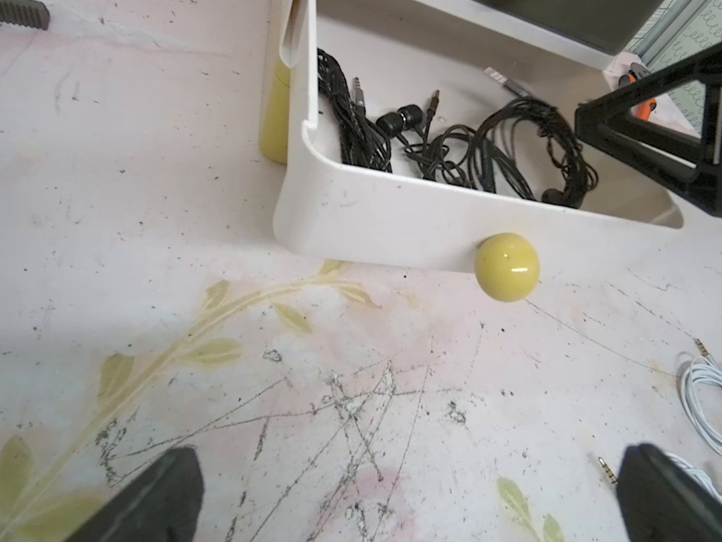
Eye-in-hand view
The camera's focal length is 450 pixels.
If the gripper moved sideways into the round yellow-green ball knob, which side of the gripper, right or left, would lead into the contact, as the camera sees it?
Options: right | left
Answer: right
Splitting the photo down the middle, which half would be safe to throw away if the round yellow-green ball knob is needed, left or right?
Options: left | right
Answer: left
